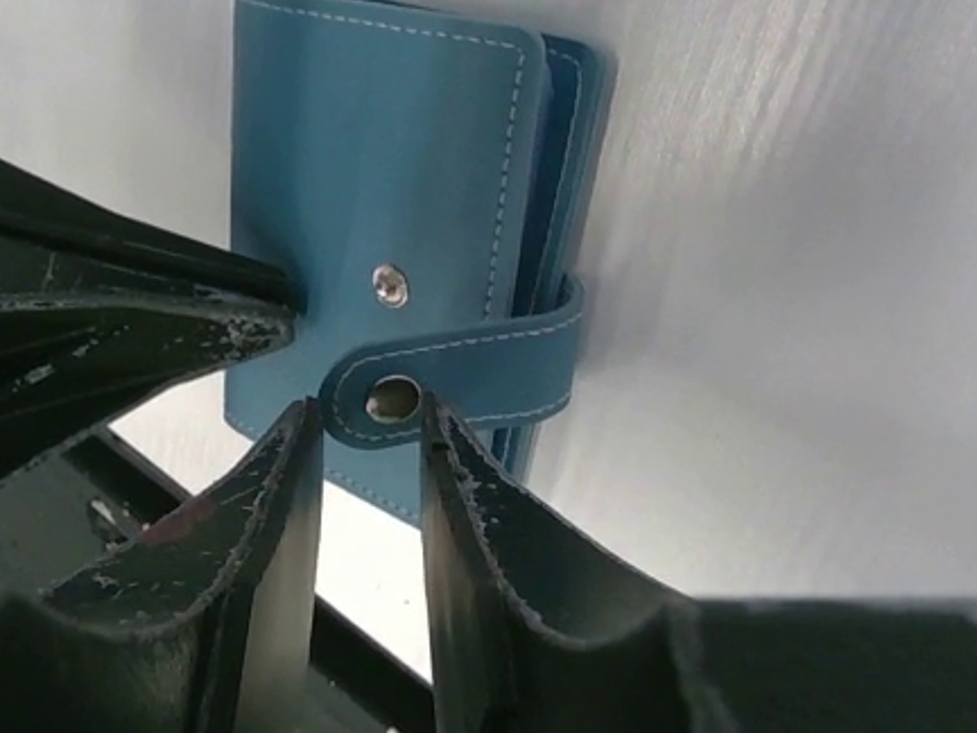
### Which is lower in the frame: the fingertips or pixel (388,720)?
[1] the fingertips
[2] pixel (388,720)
[2] pixel (388,720)

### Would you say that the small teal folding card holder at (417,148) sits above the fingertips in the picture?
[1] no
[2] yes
[2] yes

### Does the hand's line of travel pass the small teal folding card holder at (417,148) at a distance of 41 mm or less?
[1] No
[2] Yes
[2] Yes

